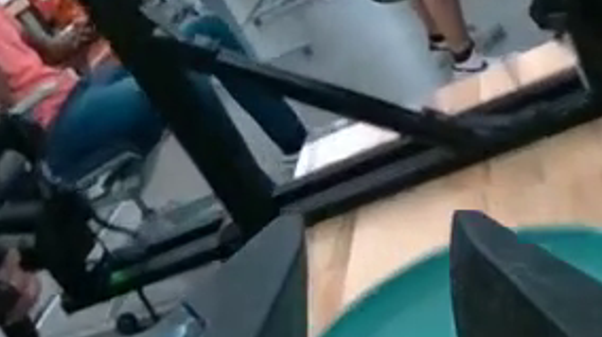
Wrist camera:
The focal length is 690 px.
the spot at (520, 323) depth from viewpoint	7.9 centimeters
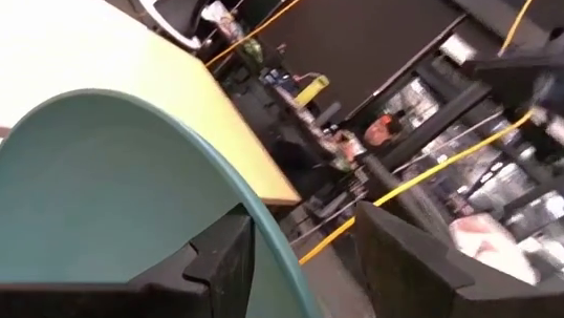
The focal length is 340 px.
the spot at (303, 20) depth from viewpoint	339.4 centimeters
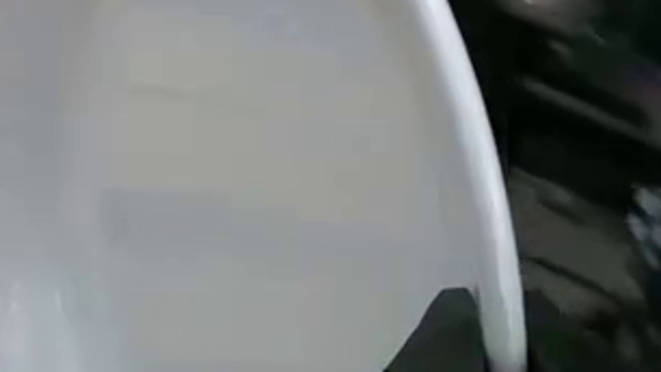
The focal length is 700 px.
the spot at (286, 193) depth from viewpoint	15.0 centimeters
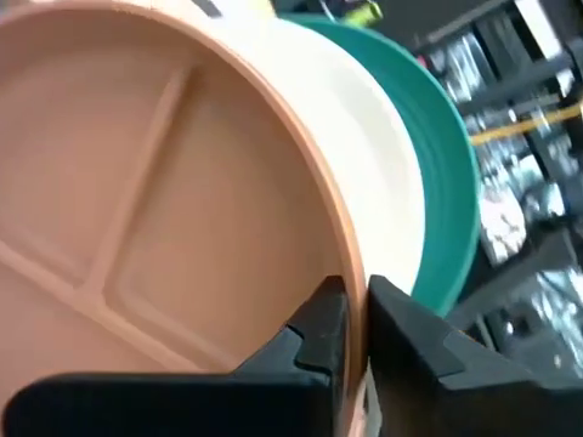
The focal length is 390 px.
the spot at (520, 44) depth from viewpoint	299.2 centimeters
